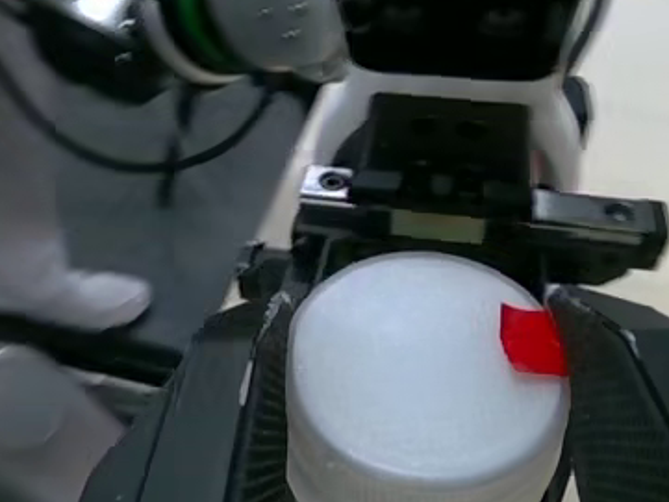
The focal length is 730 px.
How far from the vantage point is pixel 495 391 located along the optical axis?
0.094 metres

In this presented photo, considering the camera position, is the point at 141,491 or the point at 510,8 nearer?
the point at 141,491

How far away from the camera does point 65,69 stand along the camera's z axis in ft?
1.056

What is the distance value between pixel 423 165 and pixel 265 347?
0.219 feet

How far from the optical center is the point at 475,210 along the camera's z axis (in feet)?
0.448

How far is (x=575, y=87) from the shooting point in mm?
189

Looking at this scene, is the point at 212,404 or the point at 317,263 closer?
the point at 212,404

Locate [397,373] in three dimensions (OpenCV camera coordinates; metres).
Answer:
(0.008, 0.016, 0.095)

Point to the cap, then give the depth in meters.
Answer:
(416,382), 0.094 meters

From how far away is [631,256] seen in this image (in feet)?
0.452

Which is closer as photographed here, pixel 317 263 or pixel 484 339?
pixel 484 339

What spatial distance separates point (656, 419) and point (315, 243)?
0.092 meters

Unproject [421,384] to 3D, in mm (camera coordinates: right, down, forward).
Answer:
(11, 17, 94)

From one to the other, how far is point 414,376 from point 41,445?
41.7 centimetres

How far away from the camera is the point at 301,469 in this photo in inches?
3.94

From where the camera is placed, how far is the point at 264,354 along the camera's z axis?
0.087 meters

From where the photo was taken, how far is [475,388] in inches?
3.69

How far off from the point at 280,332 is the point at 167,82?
0.247 m
